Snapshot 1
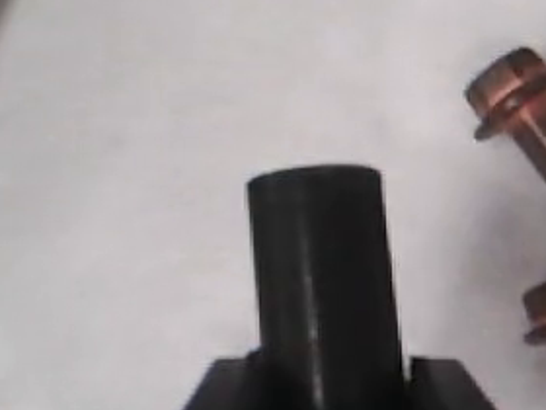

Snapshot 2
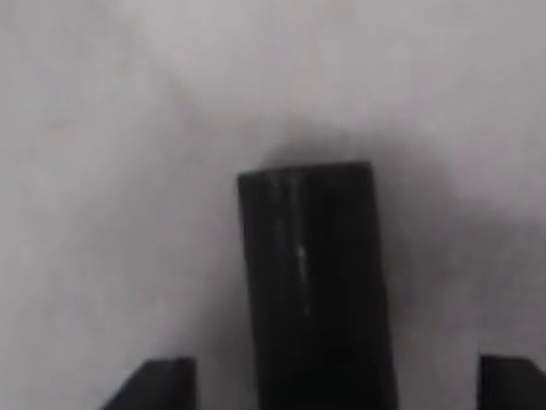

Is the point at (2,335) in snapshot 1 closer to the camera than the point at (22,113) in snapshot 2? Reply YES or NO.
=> NO
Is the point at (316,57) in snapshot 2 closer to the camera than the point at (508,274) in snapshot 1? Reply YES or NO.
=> YES
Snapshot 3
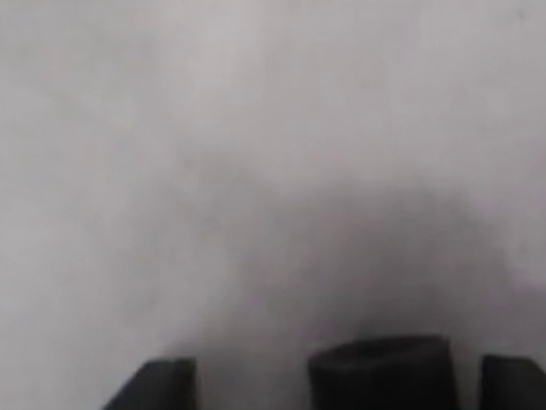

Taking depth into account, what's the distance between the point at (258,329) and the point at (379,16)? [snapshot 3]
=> 42mm
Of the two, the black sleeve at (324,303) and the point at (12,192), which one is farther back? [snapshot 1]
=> The point at (12,192)
